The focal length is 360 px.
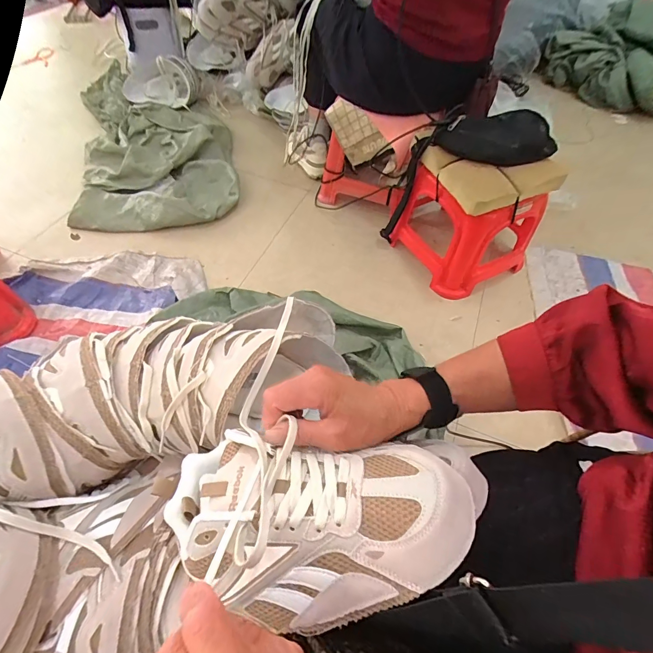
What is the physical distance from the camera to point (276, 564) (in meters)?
0.254

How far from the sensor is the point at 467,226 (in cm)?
85.3

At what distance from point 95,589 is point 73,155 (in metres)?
1.429

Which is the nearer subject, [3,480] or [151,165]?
[3,480]

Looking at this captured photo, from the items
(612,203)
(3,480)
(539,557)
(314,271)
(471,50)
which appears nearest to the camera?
(539,557)

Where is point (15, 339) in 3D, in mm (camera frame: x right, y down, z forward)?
(-717, 29, 833)

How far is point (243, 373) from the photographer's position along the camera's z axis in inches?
14.18

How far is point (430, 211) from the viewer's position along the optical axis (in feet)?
3.789

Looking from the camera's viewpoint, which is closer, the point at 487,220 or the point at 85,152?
the point at 487,220

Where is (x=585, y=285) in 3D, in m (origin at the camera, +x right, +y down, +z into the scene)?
(0.717, -0.113, 0.999)

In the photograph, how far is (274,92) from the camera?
4.410 feet

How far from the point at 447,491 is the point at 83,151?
1558 mm

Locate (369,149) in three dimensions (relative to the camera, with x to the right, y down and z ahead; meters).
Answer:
(0.117, -0.484, 0.984)

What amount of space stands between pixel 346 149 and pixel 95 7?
1453 mm

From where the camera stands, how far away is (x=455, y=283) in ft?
3.132

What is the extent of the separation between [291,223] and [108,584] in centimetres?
94.8

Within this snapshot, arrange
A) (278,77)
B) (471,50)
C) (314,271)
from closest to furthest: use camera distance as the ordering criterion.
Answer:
(471,50), (314,271), (278,77)

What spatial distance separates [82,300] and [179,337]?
2.230ft

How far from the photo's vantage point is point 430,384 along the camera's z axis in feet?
1.083

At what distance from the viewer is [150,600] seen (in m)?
0.328

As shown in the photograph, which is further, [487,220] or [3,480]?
[487,220]

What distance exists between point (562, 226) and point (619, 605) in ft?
4.258

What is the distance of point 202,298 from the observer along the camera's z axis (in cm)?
89.2
